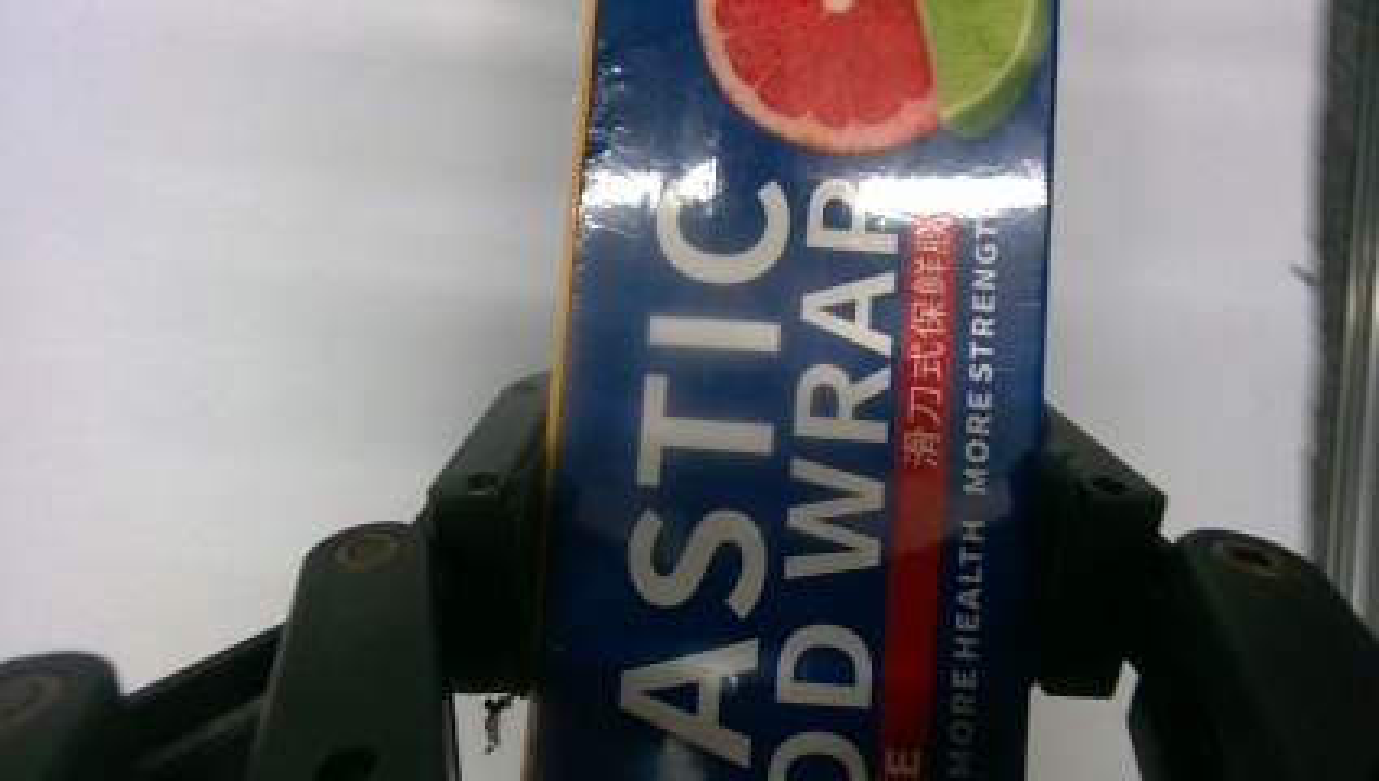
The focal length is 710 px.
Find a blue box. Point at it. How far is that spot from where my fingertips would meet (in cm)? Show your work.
Where the fingertips would meet: at (744, 431), depth: about 11.2 cm
Blue box: at (798, 372), depth: about 7.8 cm
Forward = object depth - fingertip depth = 7.8 - 11.2 = -3.4 cm
Right of the fingertips: about 0.3 cm
Down from the fingertips: about -0.8 cm
Total distance = sqrt(forward^2 + right^2 + down^2) = sqrt((-3.4)^2 + 0.3^2 + (-0.8)^2) = 3.5 cm
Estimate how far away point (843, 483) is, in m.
0.077
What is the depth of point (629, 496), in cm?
7.9
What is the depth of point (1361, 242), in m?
0.145
